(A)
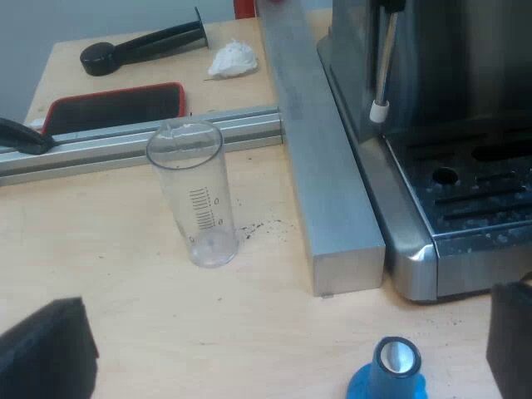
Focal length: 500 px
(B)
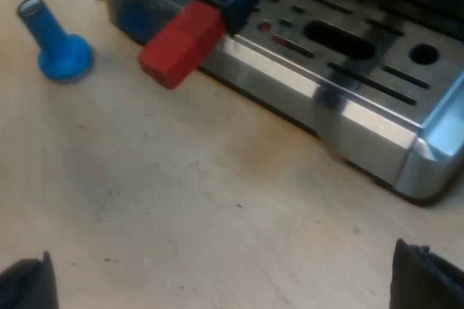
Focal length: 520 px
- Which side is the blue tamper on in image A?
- right
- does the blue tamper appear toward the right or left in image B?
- left
